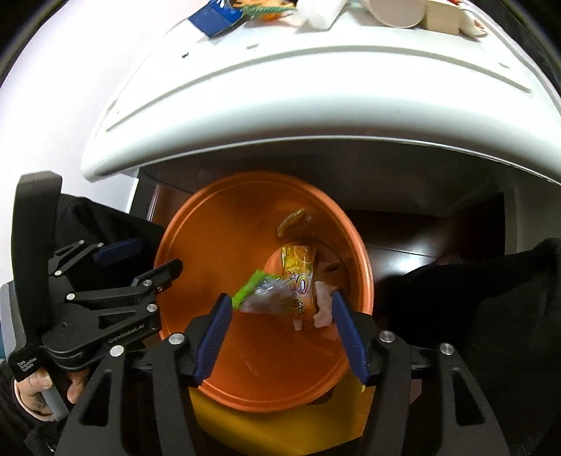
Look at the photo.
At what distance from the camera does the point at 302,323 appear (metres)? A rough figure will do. 0.38m
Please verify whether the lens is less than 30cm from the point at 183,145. yes
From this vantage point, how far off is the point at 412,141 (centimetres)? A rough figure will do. 9cm
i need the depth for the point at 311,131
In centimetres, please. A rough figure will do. 10cm
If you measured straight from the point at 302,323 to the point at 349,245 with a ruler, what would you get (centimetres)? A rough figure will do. 27cm
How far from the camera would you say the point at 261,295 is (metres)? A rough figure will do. 0.38m
